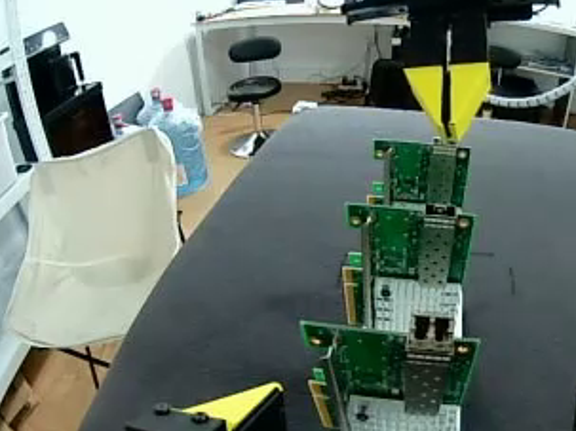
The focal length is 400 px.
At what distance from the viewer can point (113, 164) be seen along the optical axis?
1.07 metres

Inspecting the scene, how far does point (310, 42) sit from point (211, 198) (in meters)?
1.63

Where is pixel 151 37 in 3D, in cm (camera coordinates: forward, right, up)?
(228.4, -95.5, 110.3)

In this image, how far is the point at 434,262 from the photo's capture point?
19.1cm

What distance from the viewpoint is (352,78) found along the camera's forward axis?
9.756 feet

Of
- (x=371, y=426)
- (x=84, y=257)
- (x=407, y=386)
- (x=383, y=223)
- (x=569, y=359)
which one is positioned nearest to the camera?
(x=407, y=386)

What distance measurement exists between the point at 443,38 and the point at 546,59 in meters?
2.69

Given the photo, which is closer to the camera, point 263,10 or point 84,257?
point 84,257

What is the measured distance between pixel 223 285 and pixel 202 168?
68.84 inches

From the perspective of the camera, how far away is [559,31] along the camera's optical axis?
5.994 ft

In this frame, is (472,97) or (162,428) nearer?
(162,428)

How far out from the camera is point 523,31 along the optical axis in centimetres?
211.7

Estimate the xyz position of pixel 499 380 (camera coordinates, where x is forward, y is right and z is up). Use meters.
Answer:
(0.248, 0.150, -0.125)

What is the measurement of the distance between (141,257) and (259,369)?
885mm

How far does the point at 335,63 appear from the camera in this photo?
2.98 metres

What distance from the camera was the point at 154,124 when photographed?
6.255ft

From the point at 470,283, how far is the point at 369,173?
0.741 feet

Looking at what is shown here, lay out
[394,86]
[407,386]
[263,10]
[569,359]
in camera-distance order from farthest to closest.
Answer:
[263,10]
[394,86]
[569,359]
[407,386]

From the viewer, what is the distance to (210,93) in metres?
2.96

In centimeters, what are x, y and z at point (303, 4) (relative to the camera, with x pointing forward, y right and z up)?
(270.4, 0.0, 155.2)

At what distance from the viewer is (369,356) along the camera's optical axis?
0.14m

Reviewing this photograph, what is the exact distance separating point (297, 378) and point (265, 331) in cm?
5.6
